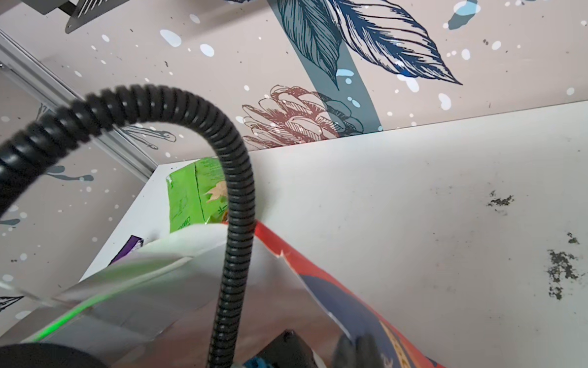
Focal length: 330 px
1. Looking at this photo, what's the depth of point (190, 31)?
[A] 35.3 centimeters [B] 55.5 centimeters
B
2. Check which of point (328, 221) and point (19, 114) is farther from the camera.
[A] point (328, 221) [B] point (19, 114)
B
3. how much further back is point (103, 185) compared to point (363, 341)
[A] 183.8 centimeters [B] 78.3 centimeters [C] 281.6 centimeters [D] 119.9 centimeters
B
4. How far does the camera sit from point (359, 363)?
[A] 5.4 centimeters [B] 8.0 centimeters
B
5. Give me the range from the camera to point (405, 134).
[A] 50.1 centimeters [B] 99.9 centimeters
A
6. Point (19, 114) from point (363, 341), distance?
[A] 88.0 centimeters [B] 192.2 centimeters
A
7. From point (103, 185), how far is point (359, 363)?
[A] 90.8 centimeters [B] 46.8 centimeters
A
